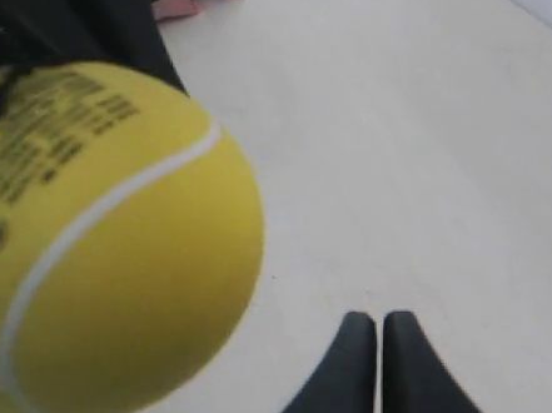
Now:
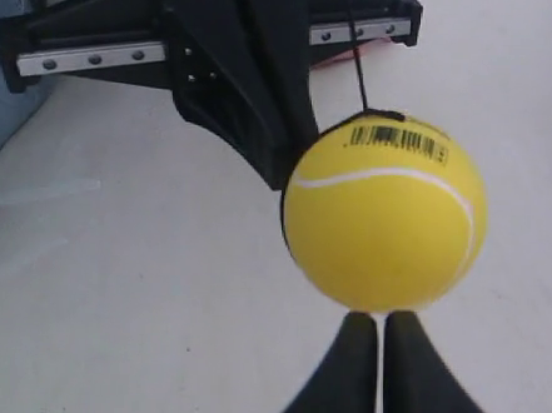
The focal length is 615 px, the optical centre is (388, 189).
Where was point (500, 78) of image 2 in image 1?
[358, 43]
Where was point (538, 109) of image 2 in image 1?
[402, 79]
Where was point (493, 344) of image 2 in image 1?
hidden
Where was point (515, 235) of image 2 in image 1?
[389, 230]
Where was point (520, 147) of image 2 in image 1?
[386, 124]
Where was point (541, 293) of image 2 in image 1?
[423, 297]
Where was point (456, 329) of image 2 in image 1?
hidden
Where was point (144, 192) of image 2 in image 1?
out of view
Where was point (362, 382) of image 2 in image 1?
on the gripper
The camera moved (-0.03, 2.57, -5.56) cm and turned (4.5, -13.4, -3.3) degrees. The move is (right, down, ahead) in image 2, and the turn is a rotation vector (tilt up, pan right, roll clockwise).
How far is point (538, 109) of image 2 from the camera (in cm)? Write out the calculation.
In image 1: (402, 79)
Lens distortion: small
Without the rotation = (402, 79) rotated by (-4.5, 13.4, 3.3) degrees = (554, 131)
Disparity in y = 131 − 109 = 22 px
Pixels from centre = 131 − 189 = -58 px
Depth = (focal length × move down − pixels from centre × move ahead) ÷ disparity = (615 × 2.57 − (-58) × (-5.56)) ÷ 22 = (1580.55 − 322.48) ÷ 22 = 1258.07 ÷ 22 = 57.2 cm
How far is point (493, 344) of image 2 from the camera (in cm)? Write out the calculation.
In image 1: hidden, so can't triangulate
Depth by eye ≈ 34.6 cm
